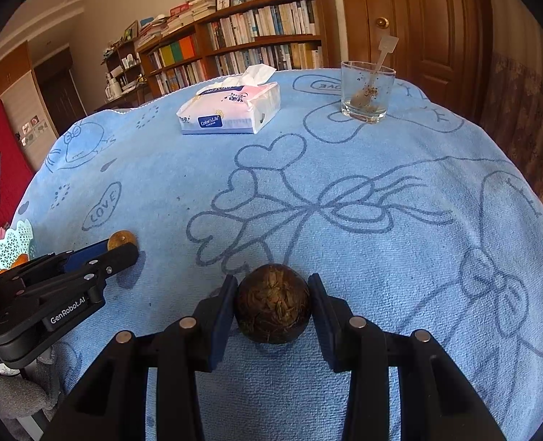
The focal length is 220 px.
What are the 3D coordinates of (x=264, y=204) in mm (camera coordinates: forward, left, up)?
(177, 5, 12)

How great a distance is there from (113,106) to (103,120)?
6.898 ft

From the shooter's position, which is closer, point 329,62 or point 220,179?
point 220,179

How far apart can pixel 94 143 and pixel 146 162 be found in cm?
26.8

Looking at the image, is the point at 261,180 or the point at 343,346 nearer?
the point at 343,346

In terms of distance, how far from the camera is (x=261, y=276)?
0.108 metres

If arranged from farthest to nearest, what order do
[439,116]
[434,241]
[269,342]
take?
[439,116], [434,241], [269,342]

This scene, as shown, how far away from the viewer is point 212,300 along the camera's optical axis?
0.094 metres

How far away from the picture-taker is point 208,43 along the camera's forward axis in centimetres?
108.0

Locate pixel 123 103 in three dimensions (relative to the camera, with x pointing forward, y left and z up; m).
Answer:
(1.582, 1.438, 1.146)

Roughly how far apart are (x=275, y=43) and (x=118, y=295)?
1.318m

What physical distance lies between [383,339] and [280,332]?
49 mm

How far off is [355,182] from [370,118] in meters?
0.135

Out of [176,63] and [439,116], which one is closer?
[439,116]

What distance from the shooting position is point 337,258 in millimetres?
137

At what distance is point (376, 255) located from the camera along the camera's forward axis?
0.132 meters

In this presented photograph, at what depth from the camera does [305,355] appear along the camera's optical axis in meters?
0.102

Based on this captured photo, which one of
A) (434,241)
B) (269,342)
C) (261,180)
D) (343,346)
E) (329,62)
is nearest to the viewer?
(343,346)

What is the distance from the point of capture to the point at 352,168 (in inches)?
7.52

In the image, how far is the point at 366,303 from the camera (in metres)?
0.115

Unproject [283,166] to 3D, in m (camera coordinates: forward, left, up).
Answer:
(0.205, -0.011, 0.051)

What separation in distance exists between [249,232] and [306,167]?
86mm

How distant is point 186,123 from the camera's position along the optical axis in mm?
277
